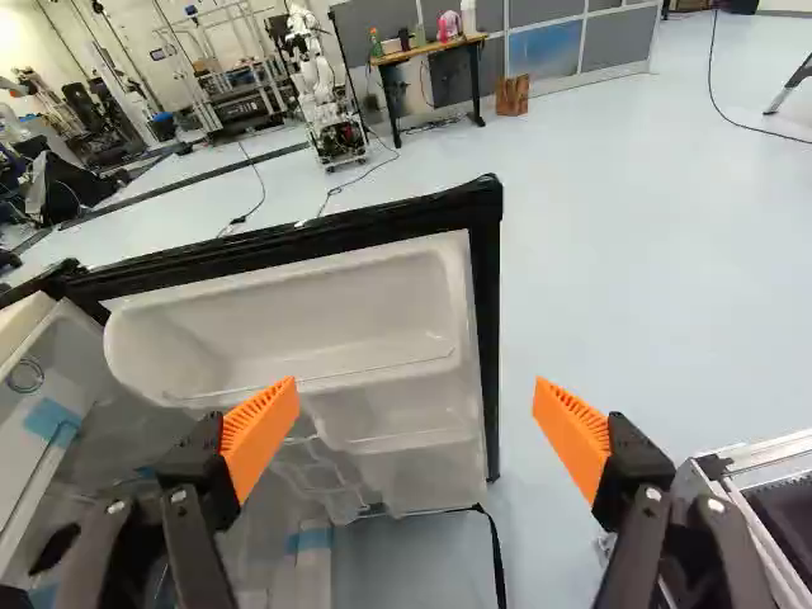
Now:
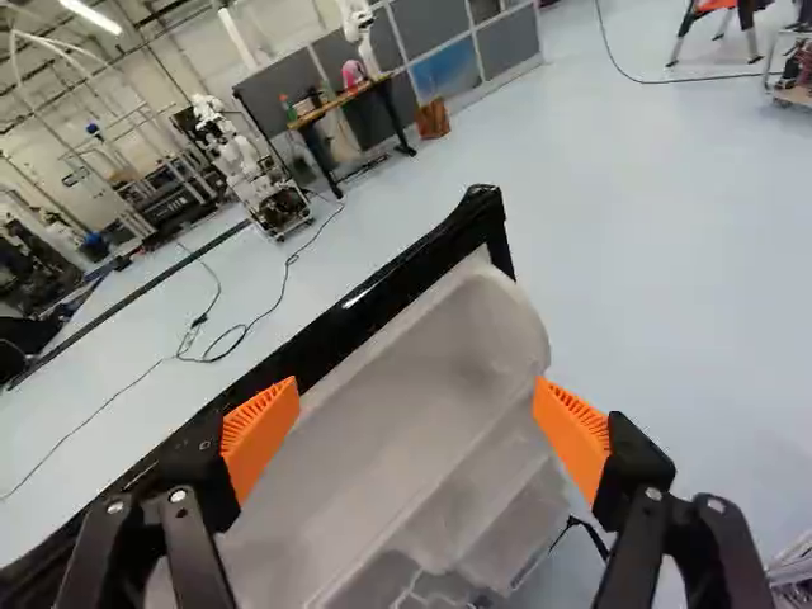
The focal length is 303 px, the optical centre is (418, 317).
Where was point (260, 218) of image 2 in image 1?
[318, 144]
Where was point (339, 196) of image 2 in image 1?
[397, 145]
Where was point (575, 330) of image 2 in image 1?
[552, 325]
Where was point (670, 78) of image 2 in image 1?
[762, 127]
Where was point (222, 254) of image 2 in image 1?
[275, 167]
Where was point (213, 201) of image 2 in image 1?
[281, 114]
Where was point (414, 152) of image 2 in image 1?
[483, 124]
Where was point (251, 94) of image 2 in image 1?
[345, 19]
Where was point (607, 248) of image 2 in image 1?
[616, 266]
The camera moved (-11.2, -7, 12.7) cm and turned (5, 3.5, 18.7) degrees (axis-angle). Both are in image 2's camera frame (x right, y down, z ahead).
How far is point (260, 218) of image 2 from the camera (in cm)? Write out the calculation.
In image 1: (318, 144)
Lens distortion: small
Corrected for the turn = (318, 144) rotated by (-5, -3.5, -18.7) degrees = (256, 216)
Shift in x = 256 − 260 = -4 px, too small to triangulate
Depth ≈ 265.8 cm
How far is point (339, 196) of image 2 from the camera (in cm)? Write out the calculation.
In image 1: (397, 145)
Lens distortion: small
Corrected for the turn = (397, 145) rotated by (-5, -3.5, -18.7) degrees = (332, 194)
Shift in x = 332 − 339 = -7 px, too small to triangulate
Depth ≈ 303.3 cm
